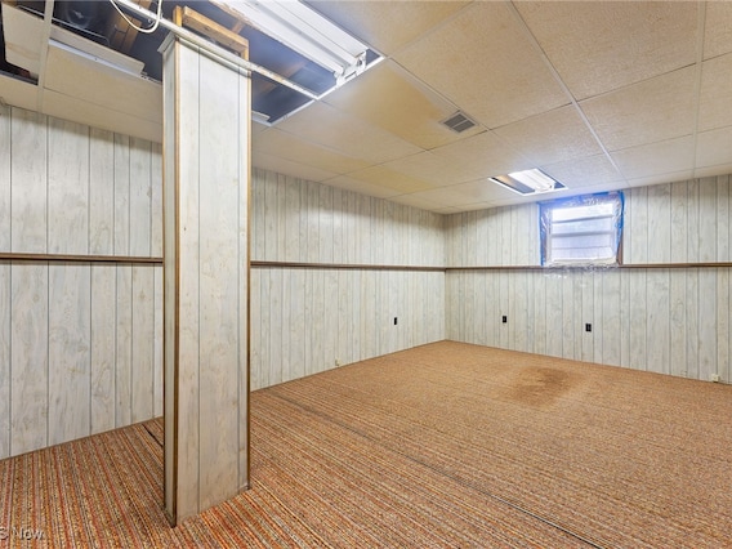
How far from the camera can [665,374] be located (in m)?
3.89

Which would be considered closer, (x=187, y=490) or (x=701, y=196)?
(x=187, y=490)

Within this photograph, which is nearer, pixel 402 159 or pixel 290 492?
pixel 290 492

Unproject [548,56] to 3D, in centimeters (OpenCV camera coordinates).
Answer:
(93, -111, 171)

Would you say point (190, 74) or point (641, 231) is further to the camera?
point (641, 231)

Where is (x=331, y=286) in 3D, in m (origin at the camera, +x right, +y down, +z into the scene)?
(-0.42, 0.15, 4.38)

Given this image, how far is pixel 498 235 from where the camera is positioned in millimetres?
5434

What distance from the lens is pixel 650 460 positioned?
82.6 inches

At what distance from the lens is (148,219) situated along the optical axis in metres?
2.96

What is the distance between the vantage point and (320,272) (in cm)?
427

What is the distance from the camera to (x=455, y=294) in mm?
6019

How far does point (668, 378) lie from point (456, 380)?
95.5 inches

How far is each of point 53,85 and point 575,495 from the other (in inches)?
149

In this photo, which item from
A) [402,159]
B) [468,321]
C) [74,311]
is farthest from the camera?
[468,321]

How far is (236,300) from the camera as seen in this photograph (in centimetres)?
191

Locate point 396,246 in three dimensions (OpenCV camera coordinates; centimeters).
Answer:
(48, -42, 529)

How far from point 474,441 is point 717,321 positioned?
133 inches

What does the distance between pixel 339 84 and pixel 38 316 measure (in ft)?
8.42

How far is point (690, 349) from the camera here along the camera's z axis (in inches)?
148

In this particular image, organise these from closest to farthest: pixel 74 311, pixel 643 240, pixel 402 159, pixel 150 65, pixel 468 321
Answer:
pixel 150 65
pixel 74 311
pixel 402 159
pixel 643 240
pixel 468 321

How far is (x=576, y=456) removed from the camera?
2176 millimetres

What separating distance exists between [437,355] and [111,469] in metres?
3.81

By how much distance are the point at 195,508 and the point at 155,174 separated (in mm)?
2520
